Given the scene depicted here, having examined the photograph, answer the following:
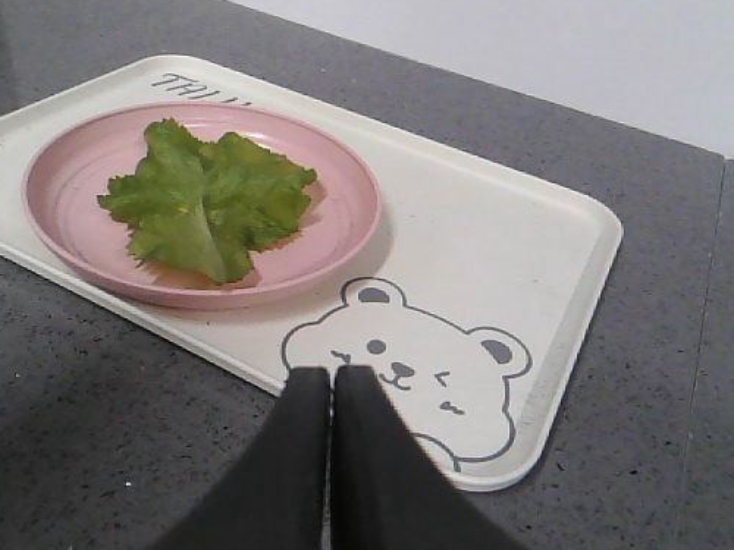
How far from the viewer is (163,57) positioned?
0.574 metres

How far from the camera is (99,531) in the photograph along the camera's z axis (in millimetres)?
268

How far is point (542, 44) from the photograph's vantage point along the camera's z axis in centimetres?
63.8

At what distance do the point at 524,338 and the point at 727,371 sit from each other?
0.355ft

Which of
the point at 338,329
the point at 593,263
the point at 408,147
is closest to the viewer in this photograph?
the point at 338,329

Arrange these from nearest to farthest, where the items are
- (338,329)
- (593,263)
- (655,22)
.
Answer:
(338,329) → (593,263) → (655,22)

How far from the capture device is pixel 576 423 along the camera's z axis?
34.9 centimetres

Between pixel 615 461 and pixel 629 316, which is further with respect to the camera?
pixel 629 316

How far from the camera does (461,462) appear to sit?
0.324 meters

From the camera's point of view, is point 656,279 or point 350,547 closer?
point 350,547

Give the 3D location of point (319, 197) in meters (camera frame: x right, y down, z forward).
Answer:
(-0.030, -0.049, 0.457)

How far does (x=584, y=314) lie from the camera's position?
0.411 m

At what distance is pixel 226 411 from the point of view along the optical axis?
0.321m

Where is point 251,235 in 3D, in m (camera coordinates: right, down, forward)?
(-0.064, -0.022, 0.403)

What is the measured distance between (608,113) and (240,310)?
1.385 ft

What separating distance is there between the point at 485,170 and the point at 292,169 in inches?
5.85

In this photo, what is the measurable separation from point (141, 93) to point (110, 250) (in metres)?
0.210

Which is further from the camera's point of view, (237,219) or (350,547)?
(237,219)

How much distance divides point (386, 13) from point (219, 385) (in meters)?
0.463

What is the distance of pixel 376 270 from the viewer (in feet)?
1.371

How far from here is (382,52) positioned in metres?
0.690

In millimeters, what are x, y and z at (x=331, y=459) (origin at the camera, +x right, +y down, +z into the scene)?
(-5, 25, 101)

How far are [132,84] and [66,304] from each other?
0.259 m
